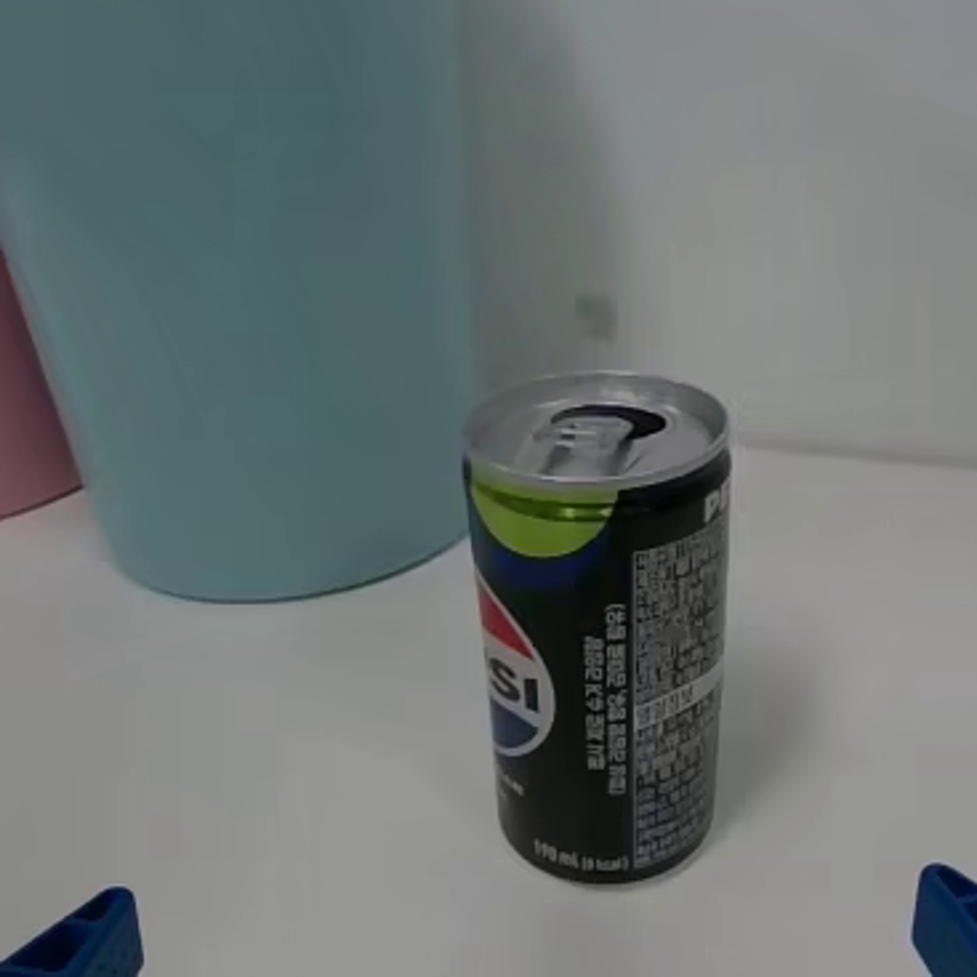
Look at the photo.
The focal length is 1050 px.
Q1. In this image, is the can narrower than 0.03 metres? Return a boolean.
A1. False

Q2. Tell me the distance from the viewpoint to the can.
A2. 0.198 metres.

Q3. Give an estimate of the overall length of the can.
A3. 0.111 metres.

